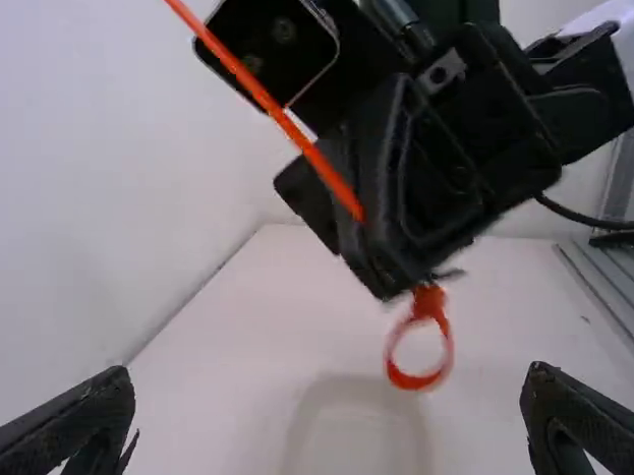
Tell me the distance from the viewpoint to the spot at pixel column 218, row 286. approximately 73.8cm
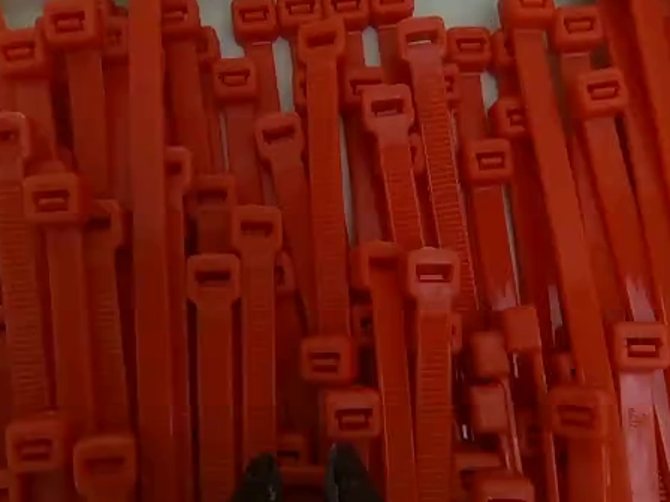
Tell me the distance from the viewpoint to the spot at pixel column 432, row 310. approximately 10.0cm
